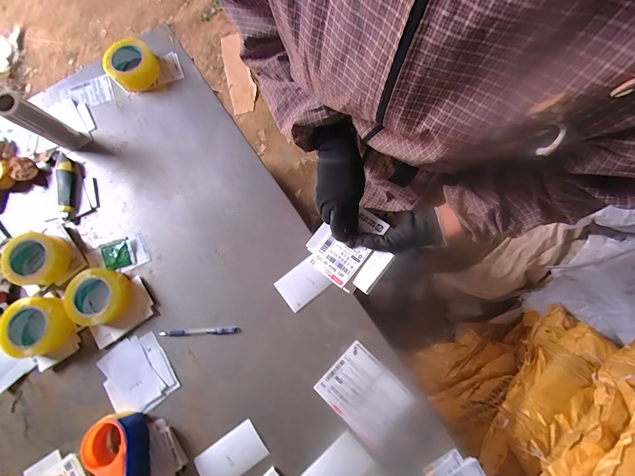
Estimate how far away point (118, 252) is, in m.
0.637
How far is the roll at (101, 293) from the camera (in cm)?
60.0
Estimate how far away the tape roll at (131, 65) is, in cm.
69.8
